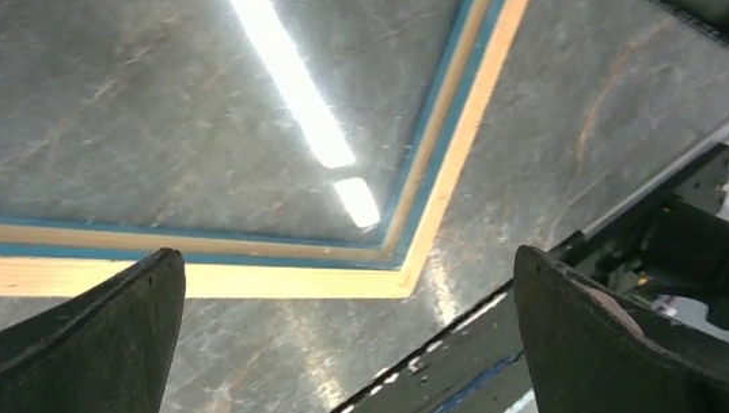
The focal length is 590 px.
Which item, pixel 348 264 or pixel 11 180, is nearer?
pixel 11 180

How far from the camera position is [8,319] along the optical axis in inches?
8.42

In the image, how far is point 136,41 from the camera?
20.0 cm

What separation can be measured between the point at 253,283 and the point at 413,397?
0.534 feet

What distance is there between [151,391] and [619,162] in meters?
0.37

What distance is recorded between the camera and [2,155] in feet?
0.62

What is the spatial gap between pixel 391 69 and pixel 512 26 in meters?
0.07

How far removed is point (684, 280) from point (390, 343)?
8.98 inches

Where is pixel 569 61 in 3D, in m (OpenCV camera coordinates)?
(0.118, -0.083, 0.336)

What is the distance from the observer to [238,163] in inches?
9.51

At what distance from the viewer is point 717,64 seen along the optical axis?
43.4 cm

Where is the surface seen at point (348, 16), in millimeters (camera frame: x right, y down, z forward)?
(-7, -79, 243)

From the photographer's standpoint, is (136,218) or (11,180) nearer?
(11,180)

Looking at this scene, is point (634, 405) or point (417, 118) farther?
point (417, 118)

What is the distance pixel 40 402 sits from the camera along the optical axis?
0.264 ft

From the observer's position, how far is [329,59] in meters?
0.25

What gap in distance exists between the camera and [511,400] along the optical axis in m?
0.45

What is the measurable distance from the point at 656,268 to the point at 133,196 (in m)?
0.38

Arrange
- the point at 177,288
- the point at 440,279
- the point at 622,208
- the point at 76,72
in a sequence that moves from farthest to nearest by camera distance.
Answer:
the point at 622,208, the point at 440,279, the point at 76,72, the point at 177,288

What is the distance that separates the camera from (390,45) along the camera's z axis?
26.1 cm

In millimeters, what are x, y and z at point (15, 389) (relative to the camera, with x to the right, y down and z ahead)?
(-45, 23, 74)

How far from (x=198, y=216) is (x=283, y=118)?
0.175 feet

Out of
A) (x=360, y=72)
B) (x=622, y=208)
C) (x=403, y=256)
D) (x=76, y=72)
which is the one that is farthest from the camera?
(x=622, y=208)
